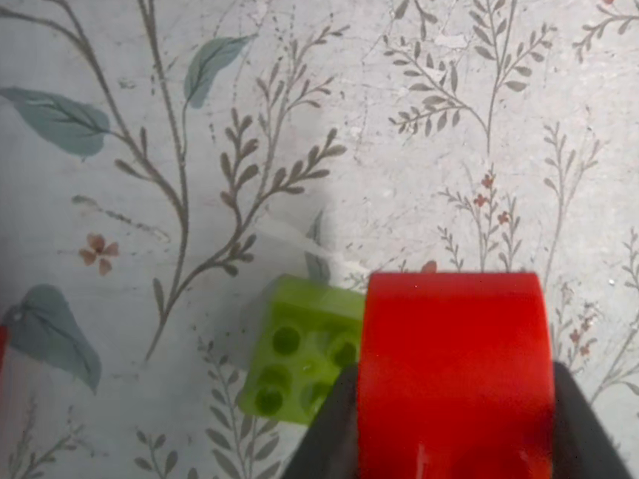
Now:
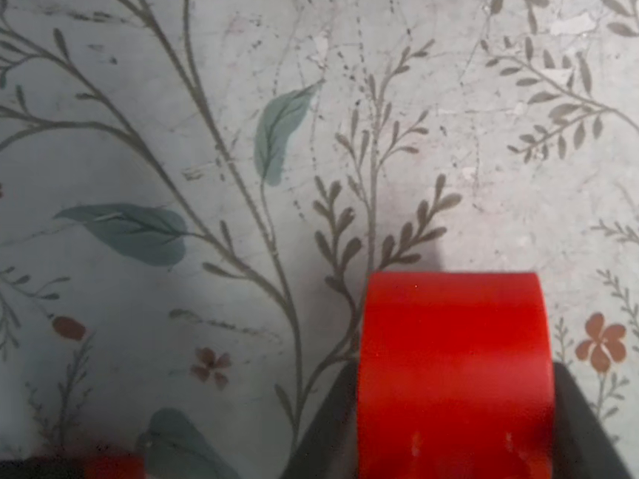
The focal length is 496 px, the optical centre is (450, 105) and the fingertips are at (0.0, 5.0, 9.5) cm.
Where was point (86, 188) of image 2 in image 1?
[25, 74]
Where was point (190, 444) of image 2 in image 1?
[59, 322]
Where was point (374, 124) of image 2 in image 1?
[289, 78]
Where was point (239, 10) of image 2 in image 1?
out of view
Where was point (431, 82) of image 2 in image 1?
[341, 56]
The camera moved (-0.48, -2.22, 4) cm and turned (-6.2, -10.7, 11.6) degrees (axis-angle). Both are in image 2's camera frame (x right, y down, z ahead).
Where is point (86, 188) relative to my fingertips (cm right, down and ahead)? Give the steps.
In image 1: (25, 74)
Lens distortion: small
Corrected for the turn = (25, 74) rotated by (6.2, 10.7, -11.6) degrees = (160, 95)
Parallax in y = 95 − 188 = -93 px
Pixels from centre = 95 − 105 = -10 px
Depth = (focal length × move down − pixels from centre × move ahead) / parallax = (496 × (-2.22) − (-10) × 4) / (-93) = (-1101.12 − (-40)) / (-93) = -1061.12 / (-93) = 11.4 cm
Right of the camera = (x − centre x) × depth / focal length = (86 − 450) × 11.4 / 496 = -8.4 cm
Down from the camera = (y − centre y) × depth / focal length = (188 − 105) × 11.4 / 496 = 1.9 cm
Offset = (right, down, depth) − fingertips = (-8.4, 1.9, 11.4) − (0.0, 5.0, 9.5) = (-8.4, -3.1, 1.9) cm
Would closing now pinch that exact spot? no
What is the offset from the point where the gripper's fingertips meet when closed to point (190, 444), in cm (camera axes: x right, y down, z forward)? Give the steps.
In image 1: (59, 322)
Lens distortion: small
Corrected for the turn = (59, 322) rotated by (6.2, 10.7, -11.6) degrees = (240, 296)
Parallax in y = 296 − 444 = -148 px
Pixels from centre = 296 − 105 = 191 px
Depth = (focal length × move down − pixels from centre × move ahead) / parallax = (496 × (-2.22) − 191 × 4) / (-148) = (-1101.12 − 764) / (-148) = -1865.12 / (-148) = 12.6 cm
Right of the camera ≈ -6.6 cm
Down from the camera ≈ 8.1 cm
Offset = (right, down, depth) − fingertips = (-6.6, 8.1, 12.6) − (0.0, 5.0, 9.5) = (-6.6, 3.1, 3.1) cm
Would closing now pinch that exact spot? no
